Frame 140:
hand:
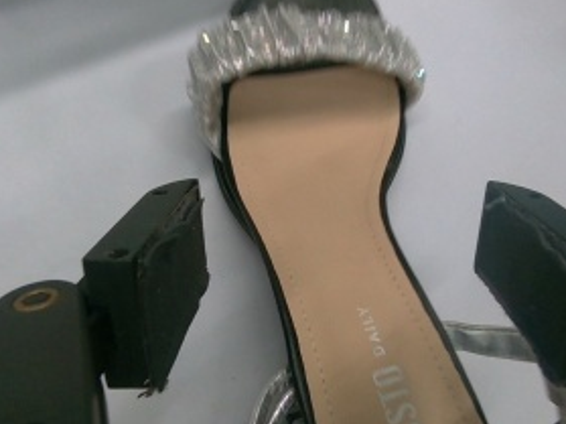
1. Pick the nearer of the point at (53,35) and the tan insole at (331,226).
The tan insole at (331,226).
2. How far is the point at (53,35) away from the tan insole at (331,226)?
149 mm.
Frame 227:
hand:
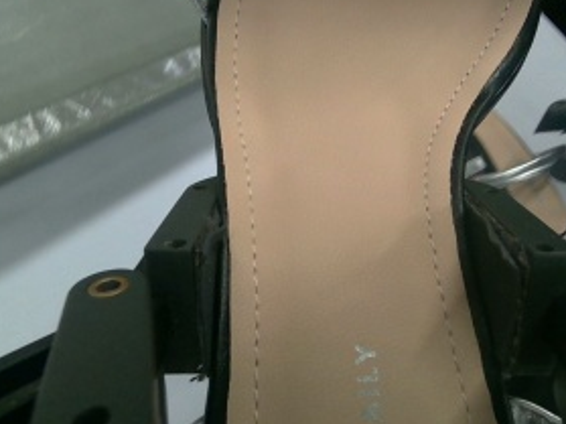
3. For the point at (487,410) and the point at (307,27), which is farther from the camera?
The point at (307,27).
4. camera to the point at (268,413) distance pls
76 mm.
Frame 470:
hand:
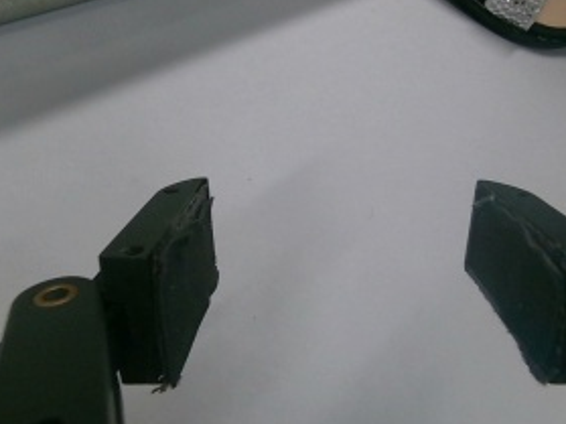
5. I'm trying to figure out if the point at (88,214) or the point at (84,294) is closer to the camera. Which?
The point at (84,294).
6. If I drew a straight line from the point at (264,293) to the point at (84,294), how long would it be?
89 mm.
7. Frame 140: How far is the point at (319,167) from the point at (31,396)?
133 mm.
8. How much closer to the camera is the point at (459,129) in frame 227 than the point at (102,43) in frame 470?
101 mm.
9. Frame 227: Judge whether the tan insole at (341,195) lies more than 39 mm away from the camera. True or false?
True.
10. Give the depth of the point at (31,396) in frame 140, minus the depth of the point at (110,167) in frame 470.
-111 mm.
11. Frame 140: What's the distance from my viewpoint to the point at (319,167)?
173 mm.
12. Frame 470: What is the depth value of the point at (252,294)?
157 mm.
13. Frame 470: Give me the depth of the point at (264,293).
159 mm.
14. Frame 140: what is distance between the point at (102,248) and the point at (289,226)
87 mm.
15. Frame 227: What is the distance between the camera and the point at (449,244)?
83 mm.
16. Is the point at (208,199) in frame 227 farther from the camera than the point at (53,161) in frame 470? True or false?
False.
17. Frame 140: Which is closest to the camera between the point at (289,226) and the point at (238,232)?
The point at (289,226).
